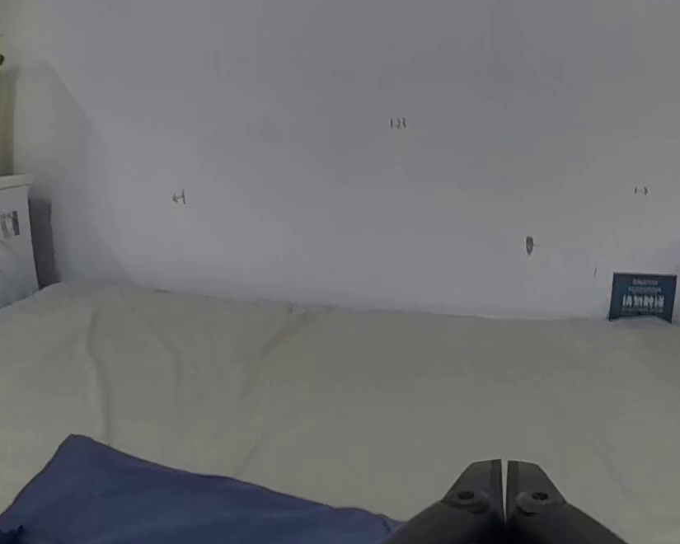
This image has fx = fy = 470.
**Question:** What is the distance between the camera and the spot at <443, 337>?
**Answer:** Its depth is about 955 millimetres.

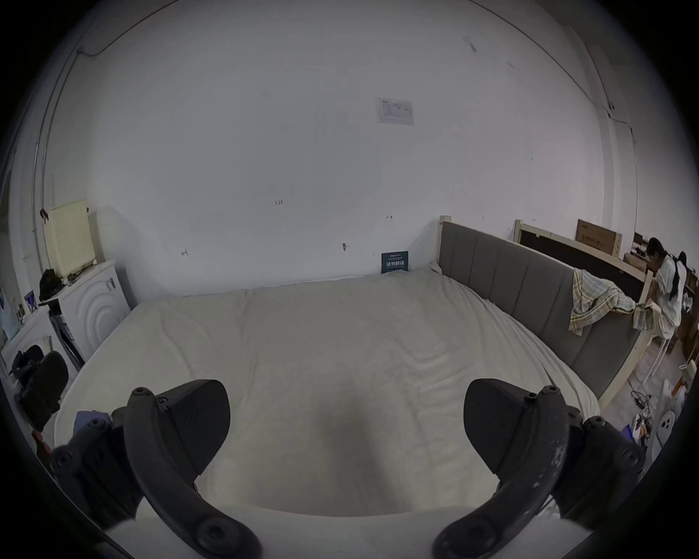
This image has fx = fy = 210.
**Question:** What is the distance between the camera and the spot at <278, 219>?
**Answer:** Its depth is about 1057 millimetres.

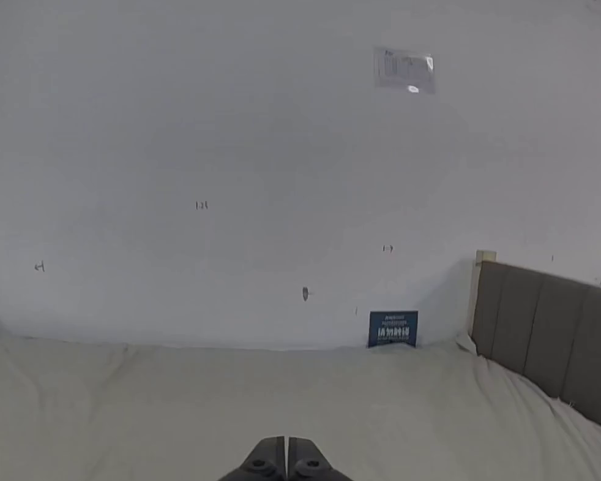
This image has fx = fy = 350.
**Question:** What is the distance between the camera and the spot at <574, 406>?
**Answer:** Its depth is about 531 millimetres.

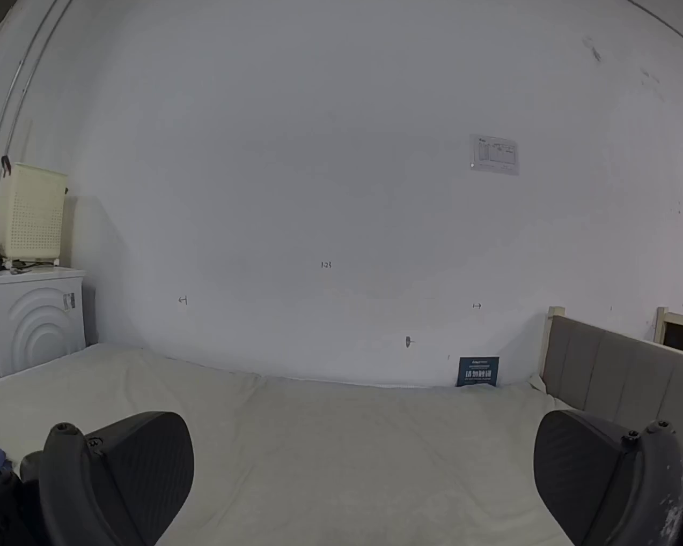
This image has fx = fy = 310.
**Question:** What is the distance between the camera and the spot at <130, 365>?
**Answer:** Its depth is about 989 millimetres.

